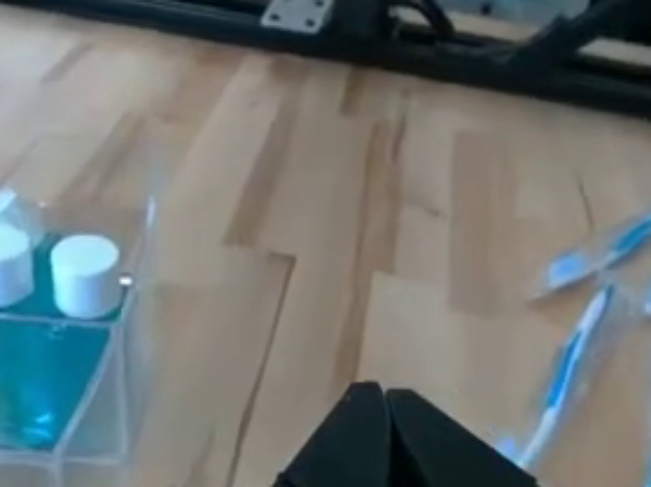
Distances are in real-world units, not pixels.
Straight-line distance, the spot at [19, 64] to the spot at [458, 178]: 34.0 cm.
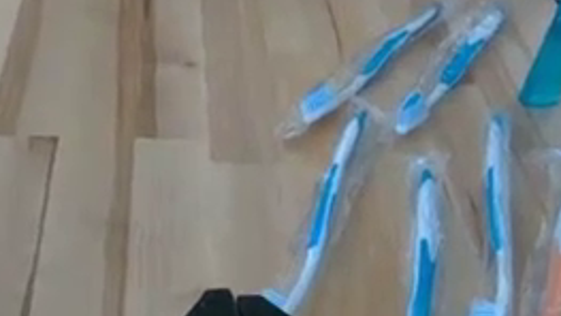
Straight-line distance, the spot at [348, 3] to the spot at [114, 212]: 27.0 cm.
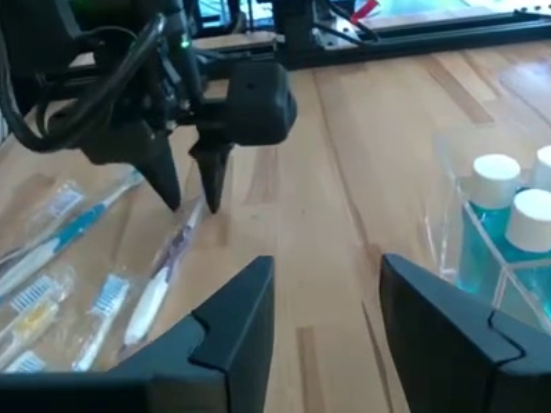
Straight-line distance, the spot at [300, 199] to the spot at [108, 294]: 16.4 cm.
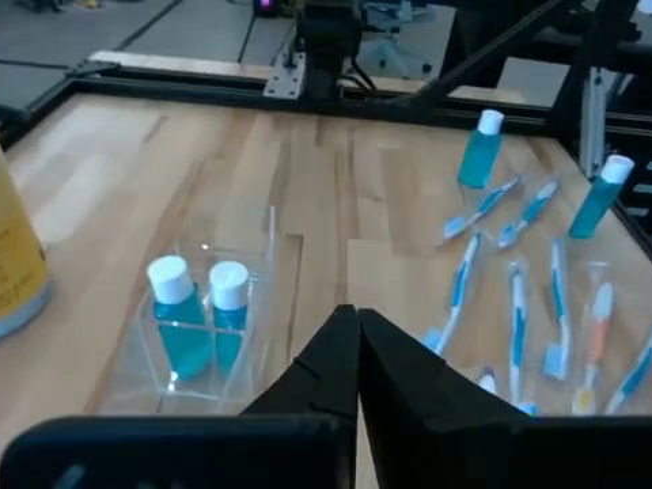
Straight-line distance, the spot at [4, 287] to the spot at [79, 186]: 19.7 cm.
